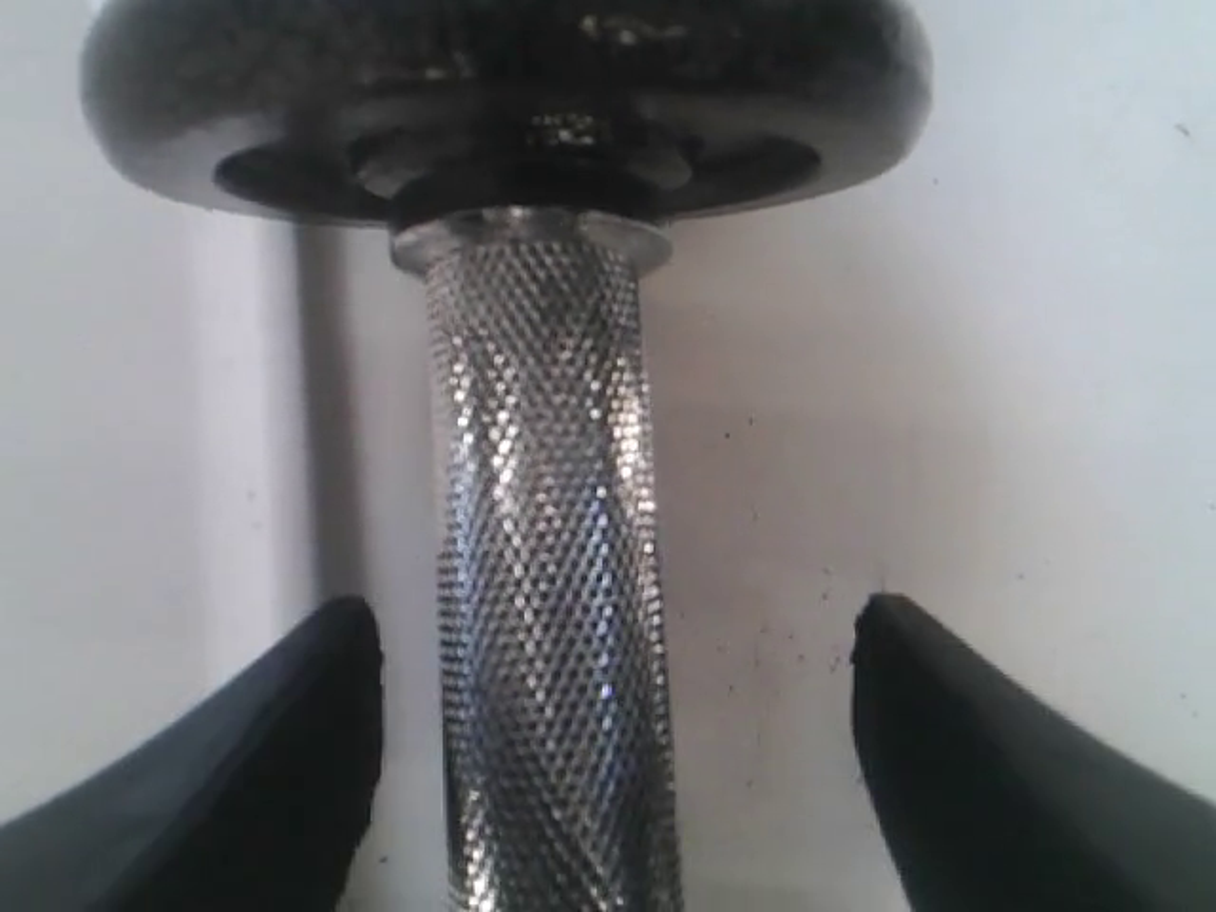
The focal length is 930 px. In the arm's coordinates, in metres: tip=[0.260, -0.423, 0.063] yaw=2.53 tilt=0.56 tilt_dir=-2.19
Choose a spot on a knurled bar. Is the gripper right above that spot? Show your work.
Knurled bar: pixel (542, 572)
Spot straight below the gripper: (617, 663)
Offset right in the picture ≈ -0.007 m
Offset up in the picture ≈ 0.011 m
Picture right, in the arm's axes = (cos(yaw), sin(yaw)) = (cos(2.53), sin(2.53)) = (-0.819, 0.574)
Picture up, in the arm's axes = (-sin(yaw), cos(yaw)) = (-0.574, -0.819)
Move = offset right · picture right + offset up · picture up = -0.007 · (-0.819, 0.574) + 0.011 · (-0.574, -0.819) = (-0.001, -0.013) m
Goal = tip + move = (0.260, -0.423) + (-0.001, -0.013) = (0.259, -0.436) m
Distance to move = √((-0.001)² + (-0.013)²) = 0.013 m
Lined up (within 0.02 m)? 0.013 < 0.02, so yes
